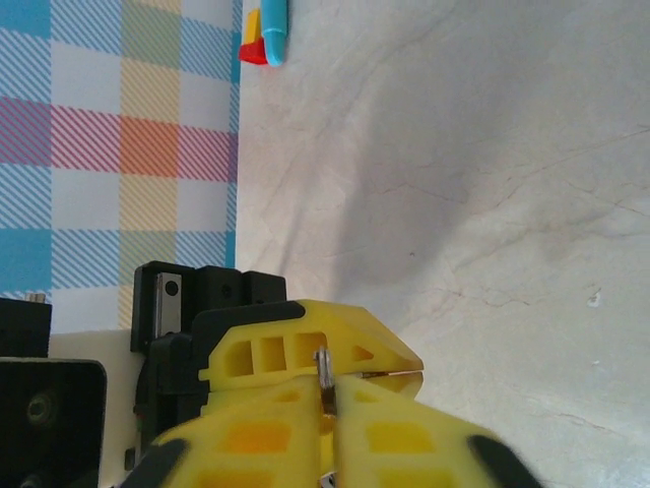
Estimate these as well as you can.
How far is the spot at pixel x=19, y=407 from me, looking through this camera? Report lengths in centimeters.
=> 9.9 centimeters.
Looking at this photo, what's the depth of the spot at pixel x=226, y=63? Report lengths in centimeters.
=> 68.8 centimeters.
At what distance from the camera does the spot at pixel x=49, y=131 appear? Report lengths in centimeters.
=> 55.4 centimeters.
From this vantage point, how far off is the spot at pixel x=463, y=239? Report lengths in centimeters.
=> 29.1 centimeters.
